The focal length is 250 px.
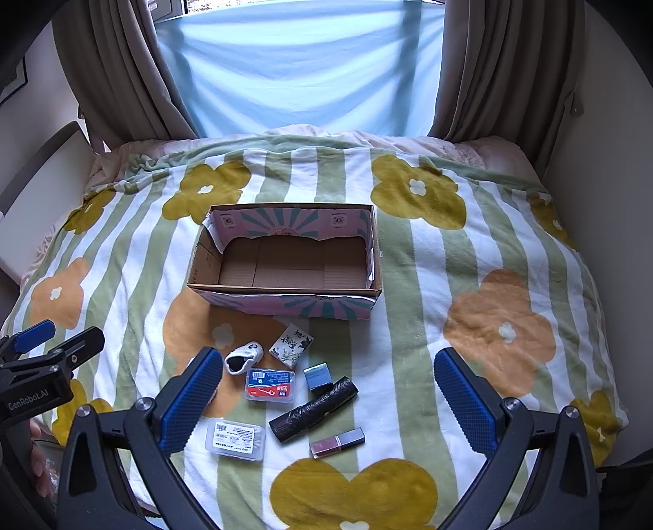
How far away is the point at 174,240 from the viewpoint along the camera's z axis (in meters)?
0.435

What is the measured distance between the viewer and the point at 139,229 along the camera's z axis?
1.486ft

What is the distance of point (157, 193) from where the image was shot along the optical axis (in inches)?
20.25

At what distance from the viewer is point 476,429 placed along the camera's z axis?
0.212ft

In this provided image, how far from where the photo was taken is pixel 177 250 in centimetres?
42.4

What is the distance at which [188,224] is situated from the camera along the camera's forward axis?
0.455 m
